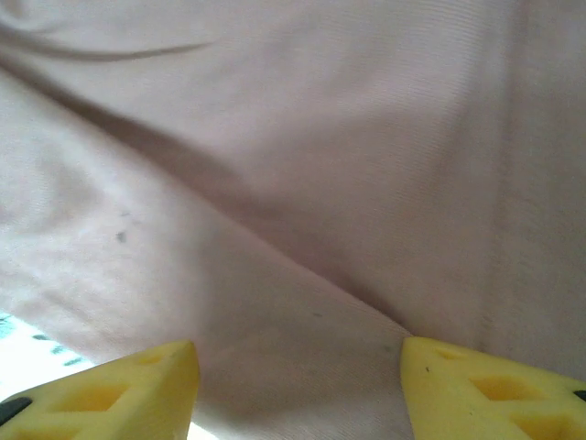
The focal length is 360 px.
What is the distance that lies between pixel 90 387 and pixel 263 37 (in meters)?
0.092

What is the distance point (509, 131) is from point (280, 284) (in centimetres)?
7.0

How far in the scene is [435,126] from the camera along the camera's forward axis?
91mm

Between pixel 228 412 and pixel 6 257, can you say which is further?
pixel 6 257

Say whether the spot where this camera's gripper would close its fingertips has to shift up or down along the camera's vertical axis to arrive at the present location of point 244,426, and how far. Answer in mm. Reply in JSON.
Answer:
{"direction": "down", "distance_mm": 20}

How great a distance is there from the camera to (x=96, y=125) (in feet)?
0.349

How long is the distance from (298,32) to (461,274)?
7.7 centimetres

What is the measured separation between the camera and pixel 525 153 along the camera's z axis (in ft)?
0.289

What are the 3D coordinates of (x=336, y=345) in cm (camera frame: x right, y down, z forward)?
(1.1, 3.2, 9.2)

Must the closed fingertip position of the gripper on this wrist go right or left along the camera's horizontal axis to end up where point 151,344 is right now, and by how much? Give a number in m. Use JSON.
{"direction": "left", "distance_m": 0.043}

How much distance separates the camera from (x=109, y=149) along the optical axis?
10.6 centimetres

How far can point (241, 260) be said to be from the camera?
0.097 metres

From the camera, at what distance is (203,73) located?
0.100m

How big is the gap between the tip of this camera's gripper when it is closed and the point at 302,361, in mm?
2

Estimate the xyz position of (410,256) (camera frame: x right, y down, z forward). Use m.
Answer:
(0.030, 0.010, 0.095)

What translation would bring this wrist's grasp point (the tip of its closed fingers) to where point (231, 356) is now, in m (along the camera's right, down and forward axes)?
(-0.019, 0.002, 0.004)

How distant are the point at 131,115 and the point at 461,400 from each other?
10.8 centimetres

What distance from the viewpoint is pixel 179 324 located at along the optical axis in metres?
0.101

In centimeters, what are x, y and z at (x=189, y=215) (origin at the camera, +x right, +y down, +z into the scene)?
(-3.0, -0.1, 10.0)

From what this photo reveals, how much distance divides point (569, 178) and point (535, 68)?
28 mm

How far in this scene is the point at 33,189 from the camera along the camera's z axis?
11.2cm

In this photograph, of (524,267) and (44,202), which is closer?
(524,267)

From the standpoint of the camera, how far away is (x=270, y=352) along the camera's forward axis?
0.095m

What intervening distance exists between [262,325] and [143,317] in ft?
0.121
